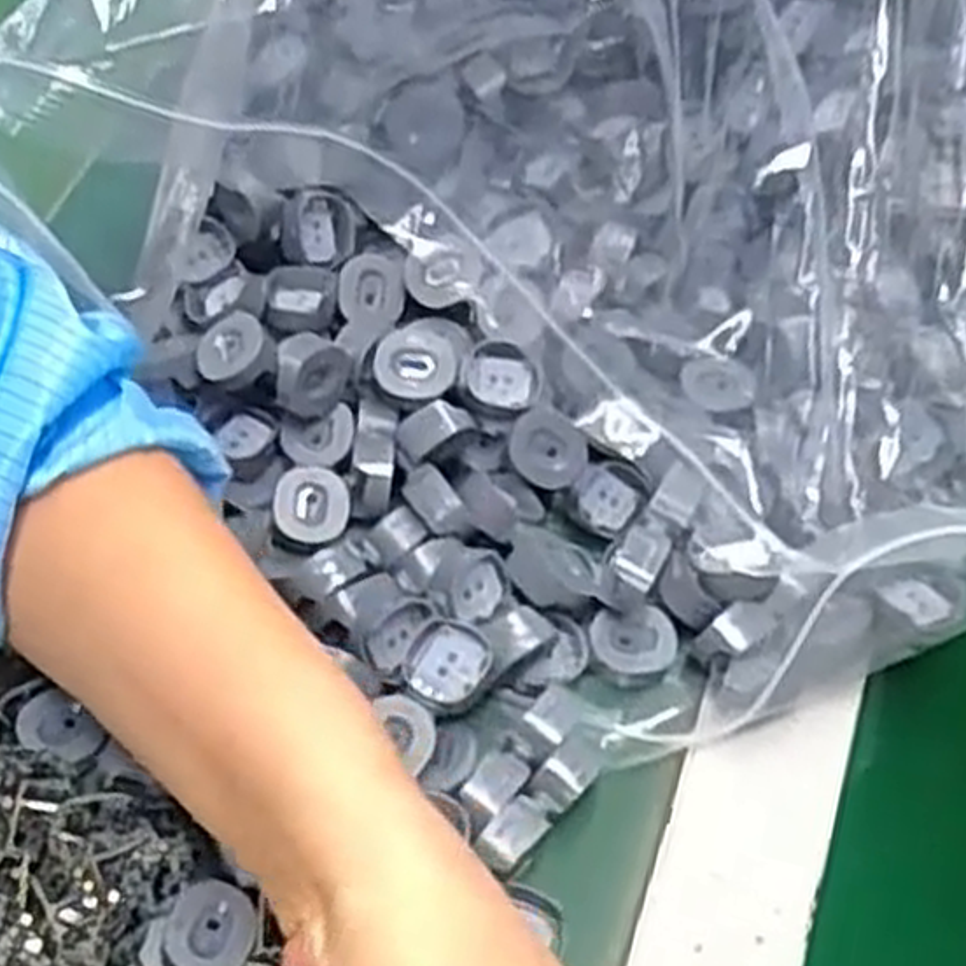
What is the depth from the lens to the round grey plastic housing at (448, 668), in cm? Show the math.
Edges: (476, 629), (423, 705)
Real size parallel to the image plane ≈ 2.9 cm
Size in pixels = √((476 - 423)² + (705 - 629)²) = 93 px
Focal length ≈ 1320 px
Depth = focal length × real size / size in pixels = 1320 × 2.9 / 93 = 41.2 cm
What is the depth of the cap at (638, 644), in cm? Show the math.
Edges: (588, 643), (678, 643)
Real size parallel to the image plane ≈ 3.0 cm
Size in pixels = 678 - 588 = 90 px
Depth = focal length × real size / size in pixels = 1320 × 3.0 / 90 = 44.0 cm
